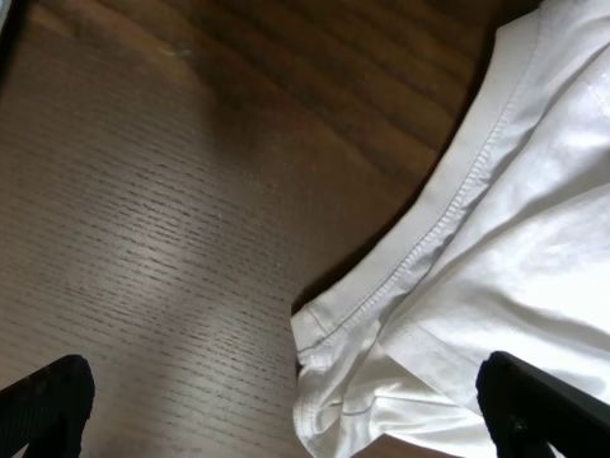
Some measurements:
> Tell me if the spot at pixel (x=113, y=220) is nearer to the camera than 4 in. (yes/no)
No.
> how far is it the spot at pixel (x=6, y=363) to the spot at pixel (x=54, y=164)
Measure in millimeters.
108
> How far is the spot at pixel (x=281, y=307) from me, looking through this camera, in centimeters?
20.7
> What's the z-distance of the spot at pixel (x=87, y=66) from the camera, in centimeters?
15.9
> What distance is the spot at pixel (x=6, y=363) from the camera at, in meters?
0.199
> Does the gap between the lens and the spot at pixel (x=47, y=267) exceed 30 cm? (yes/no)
No.
